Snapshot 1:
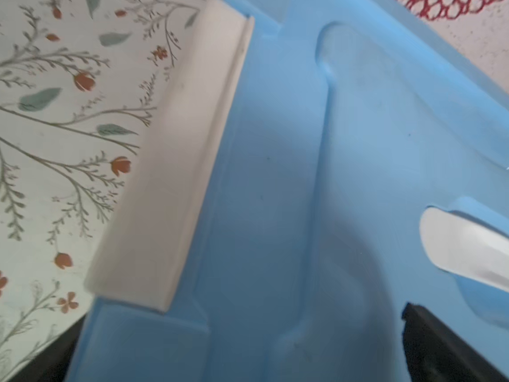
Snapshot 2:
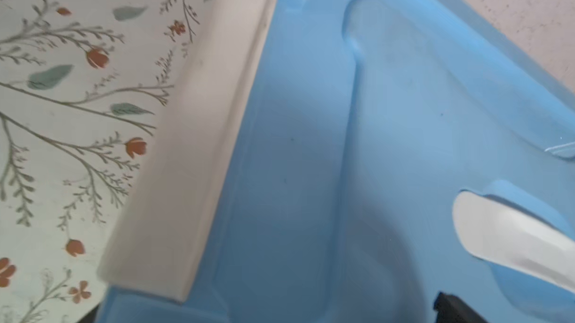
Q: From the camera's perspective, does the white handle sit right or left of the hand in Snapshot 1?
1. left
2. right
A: 2
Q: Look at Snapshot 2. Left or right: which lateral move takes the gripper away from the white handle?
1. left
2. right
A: 1
